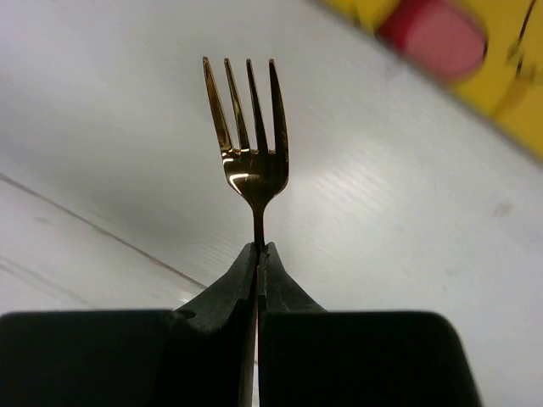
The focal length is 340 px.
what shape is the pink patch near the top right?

Rounded, roughly oval

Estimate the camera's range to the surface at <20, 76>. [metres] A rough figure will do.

About 0.18 metres from the camera.

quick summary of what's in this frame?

A shiny gold-toned fork with its tines pointing up is held in a gripper over a pale surface, with a bright patterned item in the top right corner.

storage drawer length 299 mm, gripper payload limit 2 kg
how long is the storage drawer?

The storage drawer is 299 mm long.

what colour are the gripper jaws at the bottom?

The gripper jaws are black.

